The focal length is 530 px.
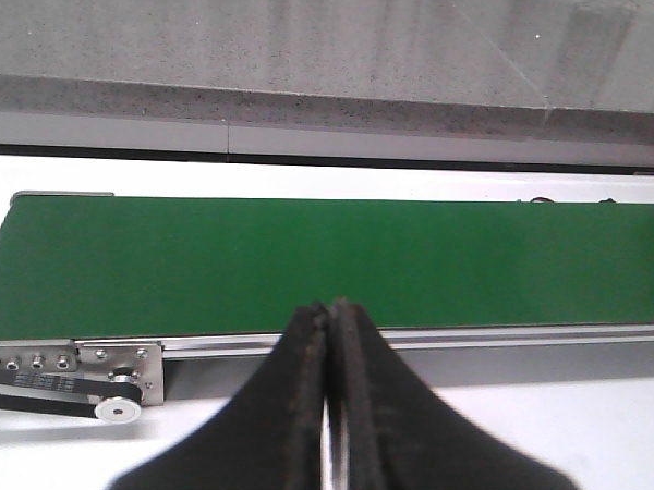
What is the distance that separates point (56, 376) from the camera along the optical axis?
334 millimetres

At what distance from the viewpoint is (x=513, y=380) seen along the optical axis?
1.457 feet

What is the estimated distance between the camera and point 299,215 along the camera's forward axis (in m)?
0.459

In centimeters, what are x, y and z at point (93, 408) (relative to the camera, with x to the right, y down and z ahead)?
(-14.8, 10.4, 34.7)

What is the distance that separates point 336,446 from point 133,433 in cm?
32.2

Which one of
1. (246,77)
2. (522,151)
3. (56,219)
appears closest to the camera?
(56,219)

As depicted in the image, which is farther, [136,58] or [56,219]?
[136,58]

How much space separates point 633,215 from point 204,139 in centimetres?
45.4

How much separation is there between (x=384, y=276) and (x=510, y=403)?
141mm

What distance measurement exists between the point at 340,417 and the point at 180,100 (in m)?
0.524

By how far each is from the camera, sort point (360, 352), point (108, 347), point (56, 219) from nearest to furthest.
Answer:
point (360, 352) → point (108, 347) → point (56, 219)

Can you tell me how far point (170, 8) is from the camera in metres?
0.725

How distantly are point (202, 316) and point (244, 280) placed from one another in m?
0.044

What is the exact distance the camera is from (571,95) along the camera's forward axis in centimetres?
65.9

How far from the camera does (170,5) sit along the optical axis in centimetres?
73.3

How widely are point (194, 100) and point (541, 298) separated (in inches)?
15.49

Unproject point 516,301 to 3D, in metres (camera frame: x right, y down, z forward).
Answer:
(0.143, 0.042, 0.410)

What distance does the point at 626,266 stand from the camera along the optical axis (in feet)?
1.496

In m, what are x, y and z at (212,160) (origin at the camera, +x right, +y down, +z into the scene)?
(-0.137, -0.101, 0.631)

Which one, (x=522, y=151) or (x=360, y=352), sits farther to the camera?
(x=522, y=151)

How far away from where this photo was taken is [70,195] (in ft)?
1.448

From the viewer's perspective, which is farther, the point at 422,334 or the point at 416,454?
the point at 422,334

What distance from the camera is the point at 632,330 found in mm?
407
